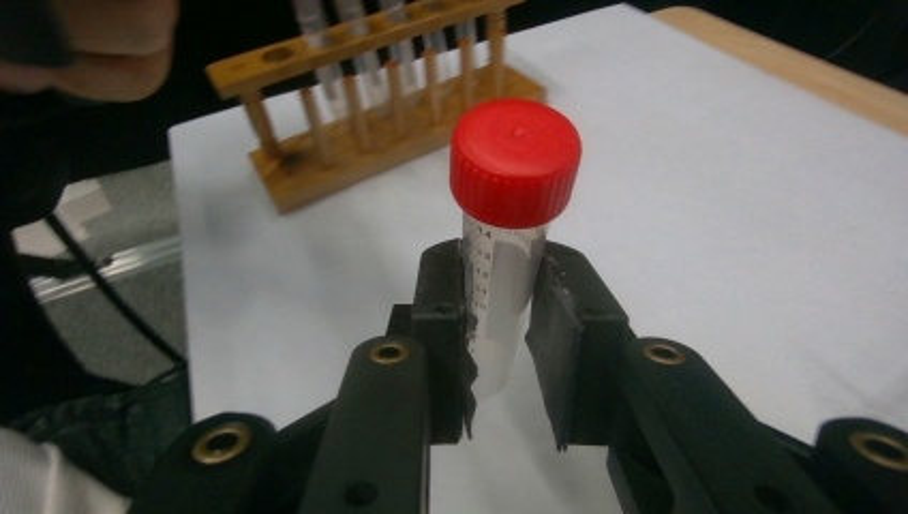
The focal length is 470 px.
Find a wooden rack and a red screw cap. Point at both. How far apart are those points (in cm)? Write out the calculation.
Wooden rack: at (313, 163), depth ≈ 34.3 cm
Red screw cap: at (515, 144), depth ≈ 6.0 cm
Offset in the image plane ≈ 12.3 cm
Depth offset = 34.3 - 6.0 = 28.3 cm
Total distance = √(offset in the image plane² + depth offset²) = √(12.3² + 28.3²) = 30.9 cm
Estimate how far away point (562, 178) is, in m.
0.060
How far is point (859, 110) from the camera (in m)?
0.398
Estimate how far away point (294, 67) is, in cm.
30.2
